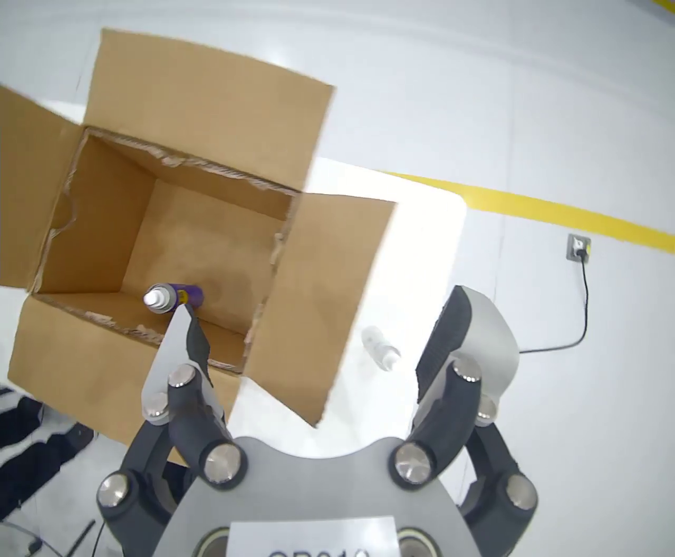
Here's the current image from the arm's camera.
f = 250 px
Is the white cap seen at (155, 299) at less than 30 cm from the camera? No.
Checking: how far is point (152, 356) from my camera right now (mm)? Estimated at 302 mm.
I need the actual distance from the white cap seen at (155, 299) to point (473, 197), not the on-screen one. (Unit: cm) 123.3 cm or so.
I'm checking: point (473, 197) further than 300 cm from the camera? No.
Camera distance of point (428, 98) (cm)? I'd say 112.1 cm.
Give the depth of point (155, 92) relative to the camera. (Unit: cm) The camera is 29.5 cm from point (155, 92).
